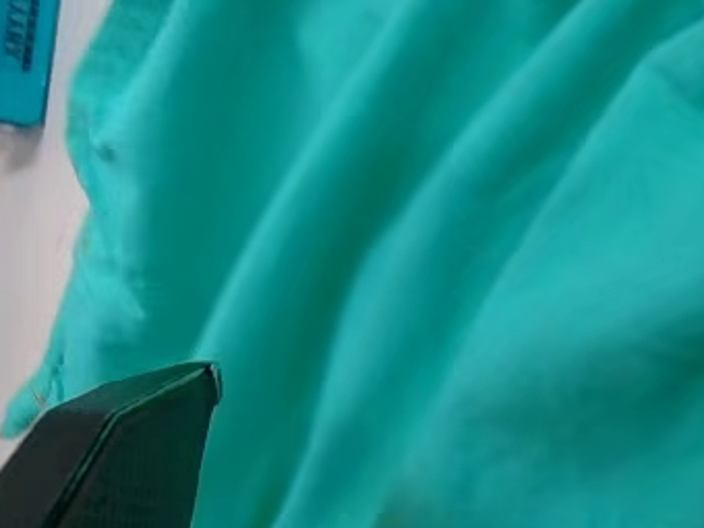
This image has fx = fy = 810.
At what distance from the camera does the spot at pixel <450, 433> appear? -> It's roughly 9.8 centimetres from the lens.
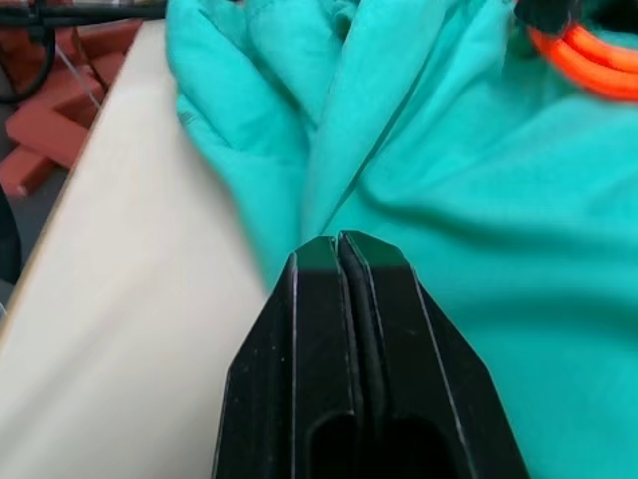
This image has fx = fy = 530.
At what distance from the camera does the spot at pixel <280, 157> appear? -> It's roughly 13.2 centimetres from the lens.
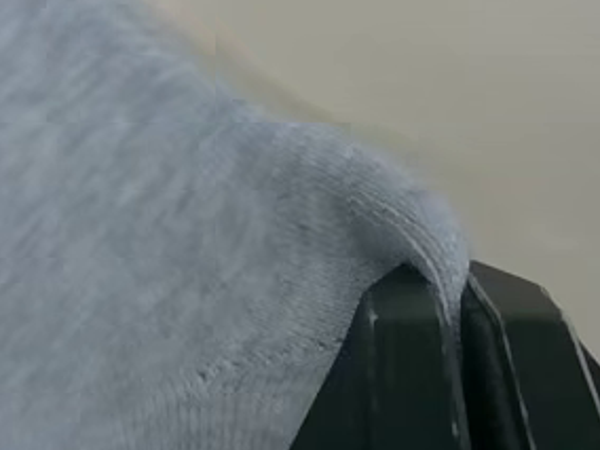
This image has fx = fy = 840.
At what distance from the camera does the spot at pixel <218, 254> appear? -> It's roughly 9.9 centimetres from the lens.
